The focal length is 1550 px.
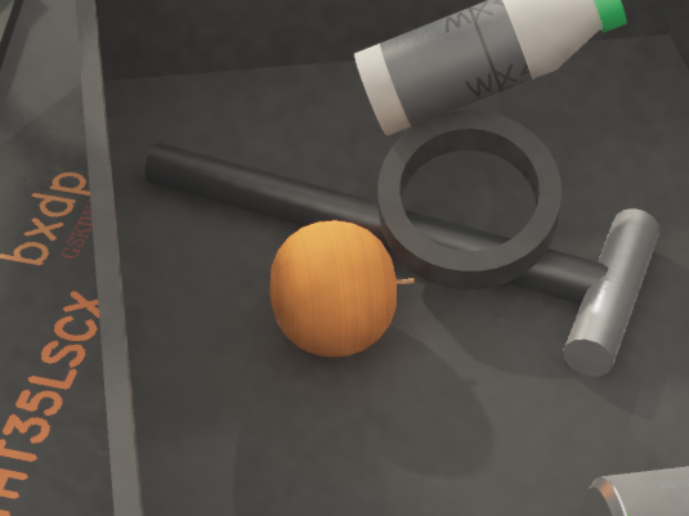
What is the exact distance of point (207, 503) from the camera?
756 millimetres

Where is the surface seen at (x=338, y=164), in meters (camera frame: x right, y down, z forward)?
(-0.004, -0.057, 0.944)

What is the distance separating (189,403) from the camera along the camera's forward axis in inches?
31.59

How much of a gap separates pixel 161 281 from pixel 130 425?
297 millimetres

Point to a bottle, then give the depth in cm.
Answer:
(484,49), 83.0 cm

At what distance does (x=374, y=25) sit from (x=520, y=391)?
30.1 cm

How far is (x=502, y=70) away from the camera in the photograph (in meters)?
0.835

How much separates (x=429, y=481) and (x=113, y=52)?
1.231ft

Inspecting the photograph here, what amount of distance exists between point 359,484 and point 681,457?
16.4 cm

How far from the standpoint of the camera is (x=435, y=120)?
86.7 cm

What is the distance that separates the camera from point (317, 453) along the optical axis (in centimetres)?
78.1

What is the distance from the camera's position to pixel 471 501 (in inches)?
30.01

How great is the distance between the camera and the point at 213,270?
2.867 feet

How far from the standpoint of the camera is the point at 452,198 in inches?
36.38

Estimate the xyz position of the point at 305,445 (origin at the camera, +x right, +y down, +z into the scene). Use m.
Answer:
(-0.020, 0.095, 0.784)
